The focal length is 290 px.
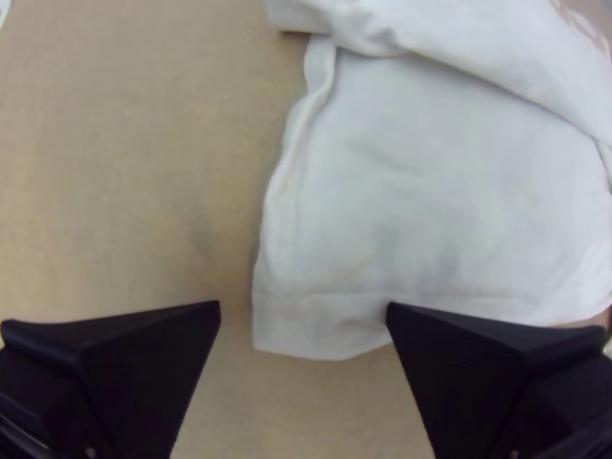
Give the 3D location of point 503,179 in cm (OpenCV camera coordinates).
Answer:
(11.0, -2.8, 13.5)

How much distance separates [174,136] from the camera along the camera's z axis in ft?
0.396

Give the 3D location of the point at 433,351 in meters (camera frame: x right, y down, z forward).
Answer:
(0.037, 0.035, 0.075)

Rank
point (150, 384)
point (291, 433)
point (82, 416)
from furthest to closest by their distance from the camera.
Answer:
1. point (291, 433)
2. point (150, 384)
3. point (82, 416)

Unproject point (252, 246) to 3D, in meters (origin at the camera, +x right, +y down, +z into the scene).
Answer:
(-0.024, 0.008, 0.128)

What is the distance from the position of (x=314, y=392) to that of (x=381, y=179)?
11.1cm

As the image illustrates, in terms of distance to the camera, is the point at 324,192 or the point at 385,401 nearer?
the point at 324,192

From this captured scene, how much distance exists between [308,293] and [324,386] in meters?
0.060

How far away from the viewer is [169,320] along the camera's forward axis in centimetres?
7.1

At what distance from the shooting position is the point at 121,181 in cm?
11.9

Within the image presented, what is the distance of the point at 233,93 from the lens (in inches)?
4.80

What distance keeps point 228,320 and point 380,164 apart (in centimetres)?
9.8

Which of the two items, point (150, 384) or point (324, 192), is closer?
point (150, 384)

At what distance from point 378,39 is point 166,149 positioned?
109 millimetres

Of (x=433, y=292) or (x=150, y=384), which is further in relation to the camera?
(x=433, y=292)

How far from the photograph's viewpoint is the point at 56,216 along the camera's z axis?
116 millimetres

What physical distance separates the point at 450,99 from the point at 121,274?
0.189 metres

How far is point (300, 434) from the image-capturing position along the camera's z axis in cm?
13.8

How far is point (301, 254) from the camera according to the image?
11.9cm

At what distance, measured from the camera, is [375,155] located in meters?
0.120

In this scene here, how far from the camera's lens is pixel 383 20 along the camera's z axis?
0.105 m

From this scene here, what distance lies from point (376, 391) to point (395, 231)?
0.090 metres

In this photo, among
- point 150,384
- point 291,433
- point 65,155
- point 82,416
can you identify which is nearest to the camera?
point 82,416
